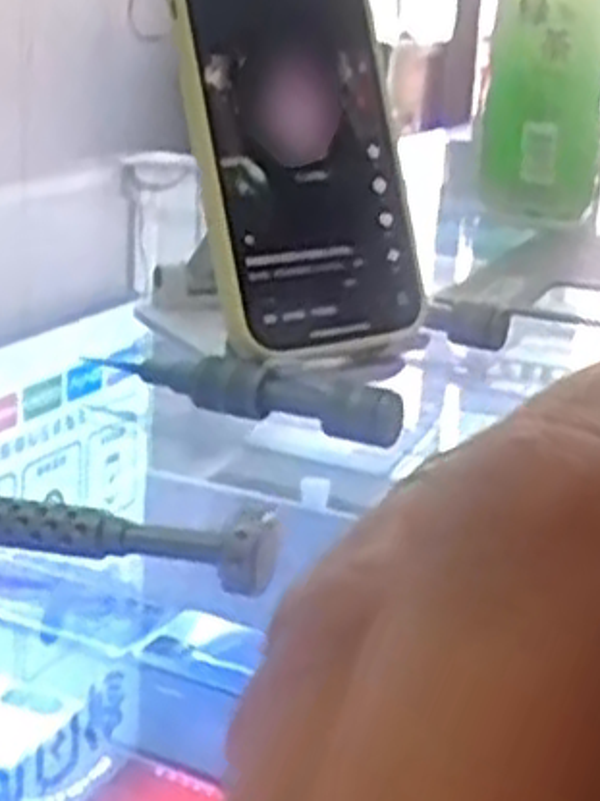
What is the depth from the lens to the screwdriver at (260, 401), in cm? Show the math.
Edge pixels: (87, 359), (402, 426)
Real size parallel to the image plane ≈ 10.1 cm
Apparent size = √((402 − 87)² + (426 − 359)²) = 322 px
Focal length ≈ 1250 px
Depth = focal length × real size ÷ apparent size = 1250 × 10.1 ÷ 322 = 39.2 cm
